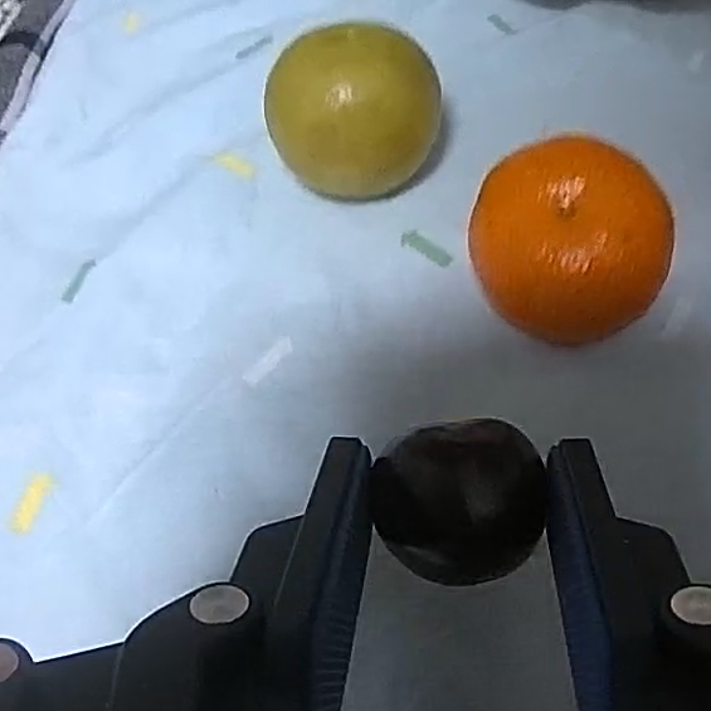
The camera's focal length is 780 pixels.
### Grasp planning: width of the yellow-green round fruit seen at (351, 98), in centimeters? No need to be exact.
That'd be about 5 centimeters.

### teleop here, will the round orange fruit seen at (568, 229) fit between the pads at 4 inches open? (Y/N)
Y

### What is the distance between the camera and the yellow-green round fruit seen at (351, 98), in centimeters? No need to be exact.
That's 19 centimeters.

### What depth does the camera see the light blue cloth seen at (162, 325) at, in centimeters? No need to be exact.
About 18 centimeters.

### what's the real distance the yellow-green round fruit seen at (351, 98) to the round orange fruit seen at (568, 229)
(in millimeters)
It comes to 65 millimeters.

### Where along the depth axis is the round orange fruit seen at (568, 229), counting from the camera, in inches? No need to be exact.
Estimated at 6 inches.

